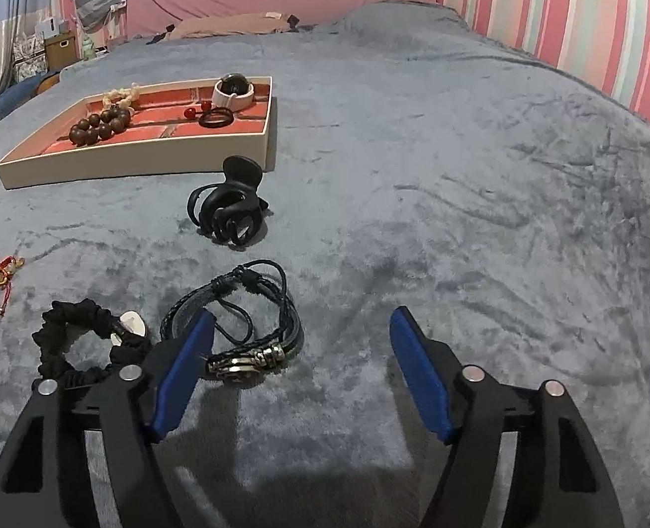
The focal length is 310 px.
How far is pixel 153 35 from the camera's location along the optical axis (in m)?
1.260

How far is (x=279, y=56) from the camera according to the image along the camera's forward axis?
67.6cm

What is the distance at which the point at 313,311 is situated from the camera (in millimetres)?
163

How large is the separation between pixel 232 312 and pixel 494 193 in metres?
0.247

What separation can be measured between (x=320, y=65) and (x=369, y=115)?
362 mm

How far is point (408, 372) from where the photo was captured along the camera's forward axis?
9.7 cm

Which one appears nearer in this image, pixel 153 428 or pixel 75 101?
pixel 153 428

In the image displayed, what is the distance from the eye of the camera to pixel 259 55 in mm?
678

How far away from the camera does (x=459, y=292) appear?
182mm

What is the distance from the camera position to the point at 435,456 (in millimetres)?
115

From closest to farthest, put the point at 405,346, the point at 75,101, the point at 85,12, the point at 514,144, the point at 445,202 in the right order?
1. the point at 405,346
2. the point at 445,202
3. the point at 514,144
4. the point at 75,101
5. the point at 85,12

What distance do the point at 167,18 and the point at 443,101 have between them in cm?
183.6

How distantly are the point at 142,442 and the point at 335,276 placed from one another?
5.58 inches

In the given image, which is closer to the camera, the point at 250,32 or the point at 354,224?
the point at 354,224

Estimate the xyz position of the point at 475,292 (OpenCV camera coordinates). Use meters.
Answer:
(0.098, 0.020, 0.183)

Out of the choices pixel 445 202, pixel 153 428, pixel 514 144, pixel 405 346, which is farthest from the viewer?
pixel 514 144

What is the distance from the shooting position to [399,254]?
0.641ft

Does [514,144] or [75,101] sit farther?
[75,101]

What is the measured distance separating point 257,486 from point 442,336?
12.1cm

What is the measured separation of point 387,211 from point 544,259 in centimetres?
14.2

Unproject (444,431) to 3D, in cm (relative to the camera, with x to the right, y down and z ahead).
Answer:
(3.0, 4.2, 6.4)

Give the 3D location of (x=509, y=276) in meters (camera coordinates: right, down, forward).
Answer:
(0.133, 0.012, 0.193)

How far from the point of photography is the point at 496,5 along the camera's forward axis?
0.919 metres
